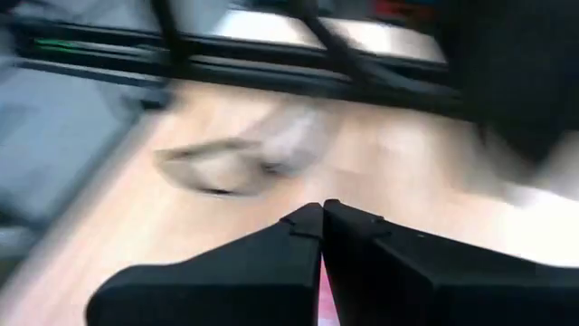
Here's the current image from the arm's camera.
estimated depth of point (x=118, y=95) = 0.354m.
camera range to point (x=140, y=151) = 0.297m.
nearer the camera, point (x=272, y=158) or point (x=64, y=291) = Point (x=64, y=291).
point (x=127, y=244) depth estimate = 0.231m.
